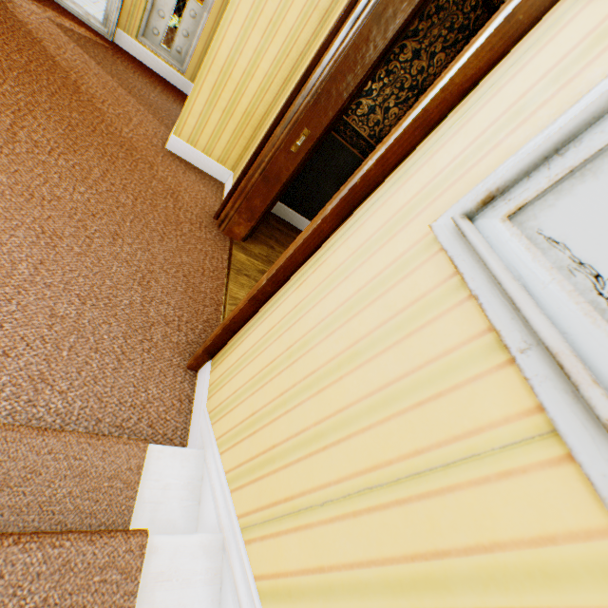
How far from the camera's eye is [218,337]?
1.63 metres

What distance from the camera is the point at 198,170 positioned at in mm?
3215

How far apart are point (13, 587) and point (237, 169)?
3.25m

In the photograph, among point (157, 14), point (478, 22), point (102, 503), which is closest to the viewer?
point (102, 503)

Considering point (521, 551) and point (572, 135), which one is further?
point (572, 135)

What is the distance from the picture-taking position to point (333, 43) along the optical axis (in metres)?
1.96

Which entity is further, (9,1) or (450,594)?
(9,1)

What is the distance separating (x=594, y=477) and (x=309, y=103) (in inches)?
95.3

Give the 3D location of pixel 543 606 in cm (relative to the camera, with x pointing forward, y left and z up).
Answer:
(41, -33, -41)

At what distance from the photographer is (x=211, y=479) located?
49.7 inches

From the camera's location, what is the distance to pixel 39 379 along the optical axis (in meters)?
1.36

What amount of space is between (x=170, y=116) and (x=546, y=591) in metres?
4.44

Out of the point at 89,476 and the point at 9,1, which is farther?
the point at 9,1

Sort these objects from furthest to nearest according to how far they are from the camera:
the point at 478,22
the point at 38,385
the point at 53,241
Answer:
1. the point at 478,22
2. the point at 53,241
3. the point at 38,385

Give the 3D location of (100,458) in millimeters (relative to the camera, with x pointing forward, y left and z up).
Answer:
(1135, 761, -576)

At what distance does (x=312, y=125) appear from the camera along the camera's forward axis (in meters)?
2.23

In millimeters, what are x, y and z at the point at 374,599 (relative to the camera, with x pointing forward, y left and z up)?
(591, -138, -575)

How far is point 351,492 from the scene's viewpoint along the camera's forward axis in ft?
2.36

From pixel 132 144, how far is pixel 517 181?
3.16 meters

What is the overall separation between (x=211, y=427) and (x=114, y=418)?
465 mm

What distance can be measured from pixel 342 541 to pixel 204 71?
3.37m

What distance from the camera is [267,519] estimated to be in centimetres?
92

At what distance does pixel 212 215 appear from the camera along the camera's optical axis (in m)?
2.91
